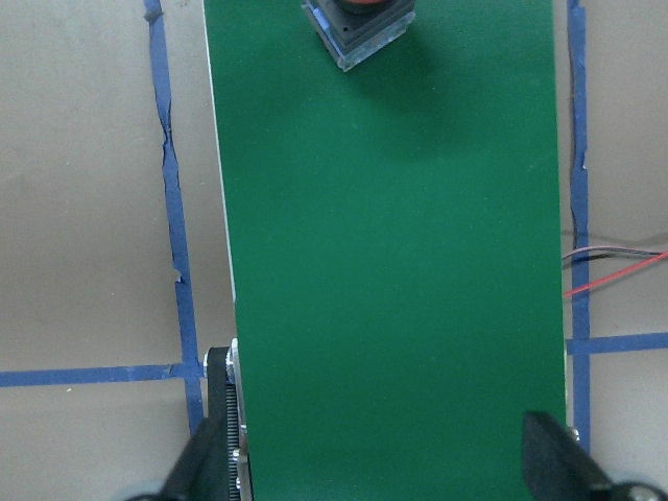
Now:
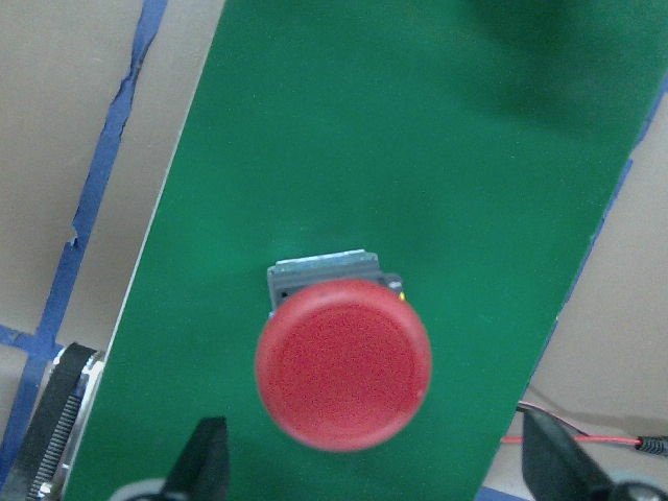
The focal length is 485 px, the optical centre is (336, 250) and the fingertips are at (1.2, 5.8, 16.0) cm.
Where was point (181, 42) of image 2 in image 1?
[190, 97]
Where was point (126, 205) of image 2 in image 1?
[206, 236]
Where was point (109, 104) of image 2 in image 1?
[161, 167]
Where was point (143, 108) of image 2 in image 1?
[185, 157]
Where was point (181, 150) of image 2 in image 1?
[225, 173]
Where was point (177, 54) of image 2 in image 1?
[192, 107]
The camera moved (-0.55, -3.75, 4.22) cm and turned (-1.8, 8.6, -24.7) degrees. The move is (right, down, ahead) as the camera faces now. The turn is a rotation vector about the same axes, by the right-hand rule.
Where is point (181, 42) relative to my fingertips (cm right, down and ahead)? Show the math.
In image 1: (190, 97)
Lens distortion: small
Corrected for the turn = (190, 97) rotated by (1.8, -8.6, 24.7) degrees = (194, 7)
Parallax in y = 7 - 42 = -35 px
Pixels from centre = 7 - 250 = -243 px
Depth = (focal length × move down - pixels from centre × move ahead) / parallax = (485 × (-3.75) - (-243) × 4.22) / (-35) = (-1818.75 - (-1025.46)) / (-35) = -793.29 / (-35) = 22.7 cm
Right of the camera = (x - centre x) × depth / focal length = (181 - 336) × 22.7 / 485 = -7.3 cm
Down from the camera = (y - centre y) × depth / focal length = (42 - 250) × 22.7 / 485 = -9.7 cm
Offset = (right, down, depth) - fingertips = (-7.3, -9.7, 22.7) - (1.2, 5.8, 16.0) = (-8.5, -15.5, 6.7) cm
Between the fingers? no
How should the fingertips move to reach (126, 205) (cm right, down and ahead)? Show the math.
In image 1: (206, 236)
Lens distortion: small
Corrected for the turn = (206, 236) rotated by (1.8, -8.6, 24.7) degrees = (148, 148)
Parallax in y = 148 - 205 = -57 px
Pixels from centre = 148 - 250 = -102 px
Depth = (focal length × move down - pixels from centre × move ahead) / parallax = (485 × (-3.75) - (-102) × 4.22) / (-57) = (-1818.75 - (-430.44)) / (-57) = -1388.31 / (-57) = 24.4 cm
Right of the camera = (x - centre x) × depth / focal length = (126 - 336) × 24.4 / 485 = -10.6 cm
Down from the camera = (y - centre y) × depth / focal length = (205 - 250) × 24.4 / 485 = -2.3 cm
Offset = (right, down, depth) - fingertips = (-10.6, -2.3, 24.4) - (1.2, 5.8, 16.0) = (-11.8, -8.1, 8.4) cm
Between the fingers? no
